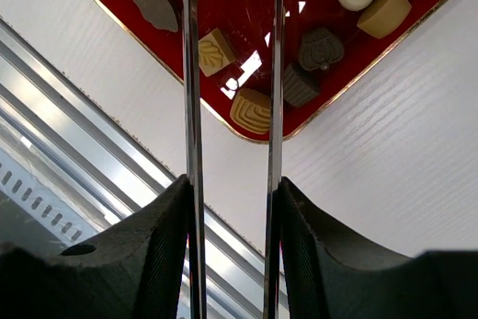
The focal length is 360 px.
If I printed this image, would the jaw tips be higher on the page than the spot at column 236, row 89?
no
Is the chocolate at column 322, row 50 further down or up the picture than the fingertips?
up
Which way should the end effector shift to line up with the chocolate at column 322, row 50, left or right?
right
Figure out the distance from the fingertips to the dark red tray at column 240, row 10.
around 11.7 centimetres
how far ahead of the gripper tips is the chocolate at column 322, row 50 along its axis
around 8.5 centimetres
